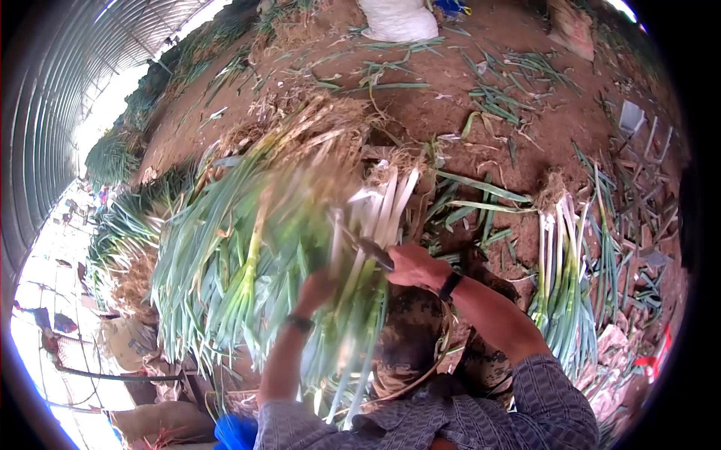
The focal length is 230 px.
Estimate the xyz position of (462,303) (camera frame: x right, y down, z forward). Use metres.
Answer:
(0.199, 0.148, 0.335)

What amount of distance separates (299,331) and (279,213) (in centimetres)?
33.8

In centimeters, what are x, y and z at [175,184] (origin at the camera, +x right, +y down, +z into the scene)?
(-149.8, -28.5, 162.1)

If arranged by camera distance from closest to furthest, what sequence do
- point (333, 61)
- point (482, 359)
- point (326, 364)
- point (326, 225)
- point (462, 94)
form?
point (482, 359), point (326, 364), point (326, 225), point (462, 94), point (333, 61)

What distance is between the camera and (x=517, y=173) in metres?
0.814

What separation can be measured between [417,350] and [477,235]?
588mm

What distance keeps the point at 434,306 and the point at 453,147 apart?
814 mm

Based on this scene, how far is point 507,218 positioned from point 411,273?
68.3cm

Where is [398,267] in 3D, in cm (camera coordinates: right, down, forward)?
(10.2, 9.9, 42.7)

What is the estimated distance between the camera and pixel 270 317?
59.6 cm

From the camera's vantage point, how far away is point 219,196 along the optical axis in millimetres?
567

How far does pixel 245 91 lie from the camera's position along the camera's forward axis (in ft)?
5.946

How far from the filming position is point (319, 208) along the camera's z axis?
65.1cm

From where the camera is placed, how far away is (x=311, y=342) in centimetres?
51.9

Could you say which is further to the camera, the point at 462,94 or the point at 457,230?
the point at 462,94

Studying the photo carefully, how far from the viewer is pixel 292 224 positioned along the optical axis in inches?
25.37

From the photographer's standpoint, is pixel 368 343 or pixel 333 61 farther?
pixel 333 61

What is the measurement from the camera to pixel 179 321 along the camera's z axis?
57.9 cm

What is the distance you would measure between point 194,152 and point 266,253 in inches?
70.48

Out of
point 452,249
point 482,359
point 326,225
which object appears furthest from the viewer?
point 452,249

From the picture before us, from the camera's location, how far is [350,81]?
1.315 metres

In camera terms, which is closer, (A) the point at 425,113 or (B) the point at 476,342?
(B) the point at 476,342

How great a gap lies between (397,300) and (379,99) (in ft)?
3.670
